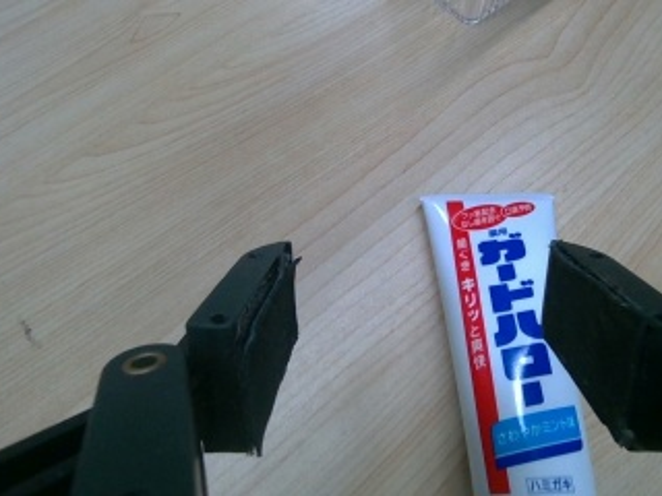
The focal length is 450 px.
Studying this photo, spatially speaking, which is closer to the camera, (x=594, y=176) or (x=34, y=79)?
(x=594, y=176)

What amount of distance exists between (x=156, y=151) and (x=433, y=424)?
18.5 cm

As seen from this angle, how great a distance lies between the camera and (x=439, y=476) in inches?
6.73

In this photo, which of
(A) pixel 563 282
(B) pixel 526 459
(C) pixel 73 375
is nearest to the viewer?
(A) pixel 563 282

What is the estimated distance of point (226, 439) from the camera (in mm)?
73

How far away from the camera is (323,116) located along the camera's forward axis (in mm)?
232

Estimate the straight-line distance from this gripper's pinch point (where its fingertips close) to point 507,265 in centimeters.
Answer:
8.2

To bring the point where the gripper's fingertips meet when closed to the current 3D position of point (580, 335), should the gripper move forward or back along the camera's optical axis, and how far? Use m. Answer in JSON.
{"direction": "back", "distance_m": 0.031}

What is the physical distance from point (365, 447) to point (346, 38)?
20.8 cm

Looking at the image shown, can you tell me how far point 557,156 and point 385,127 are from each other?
0.086 meters

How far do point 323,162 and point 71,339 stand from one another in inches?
5.43

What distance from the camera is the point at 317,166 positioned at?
0.223 m

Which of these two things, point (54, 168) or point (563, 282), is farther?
point (54, 168)

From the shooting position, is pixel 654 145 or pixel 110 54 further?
pixel 110 54

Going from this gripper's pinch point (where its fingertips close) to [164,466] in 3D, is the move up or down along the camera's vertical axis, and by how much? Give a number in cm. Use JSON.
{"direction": "down", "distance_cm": 1.7}

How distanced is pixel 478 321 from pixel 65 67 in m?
0.256

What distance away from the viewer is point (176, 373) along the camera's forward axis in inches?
2.61

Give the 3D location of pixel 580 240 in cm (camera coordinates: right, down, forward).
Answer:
(11.5, -0.3, 19.6)

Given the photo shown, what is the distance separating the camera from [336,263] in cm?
20.5

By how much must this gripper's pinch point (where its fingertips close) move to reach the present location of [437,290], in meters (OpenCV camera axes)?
(0.027, 0.011, 0.084)

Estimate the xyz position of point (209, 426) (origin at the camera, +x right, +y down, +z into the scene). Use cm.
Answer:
(-1.9, 2.8, 7.3)

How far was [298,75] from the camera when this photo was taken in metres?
0.243

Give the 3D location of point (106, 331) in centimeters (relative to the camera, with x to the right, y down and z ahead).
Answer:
(-9.7, 3.7, 20.6)

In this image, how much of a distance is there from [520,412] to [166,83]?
23.3 centimetres

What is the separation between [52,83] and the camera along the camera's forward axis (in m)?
0.257

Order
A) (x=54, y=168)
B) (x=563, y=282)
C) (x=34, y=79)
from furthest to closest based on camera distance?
(x=34, y=79) → (x=54, y=168) → (x=563, y=282)

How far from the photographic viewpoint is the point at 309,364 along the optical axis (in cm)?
19.1
